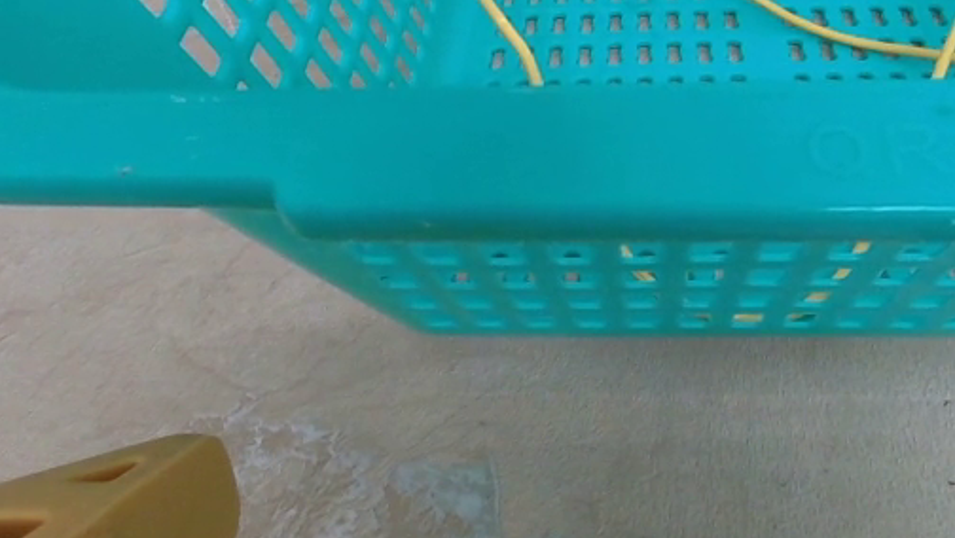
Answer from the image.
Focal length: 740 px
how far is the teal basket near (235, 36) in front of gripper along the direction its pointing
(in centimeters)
6.6
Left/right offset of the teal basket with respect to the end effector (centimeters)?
left 6.7
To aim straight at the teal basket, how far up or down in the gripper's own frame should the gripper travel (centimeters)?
up 3.7
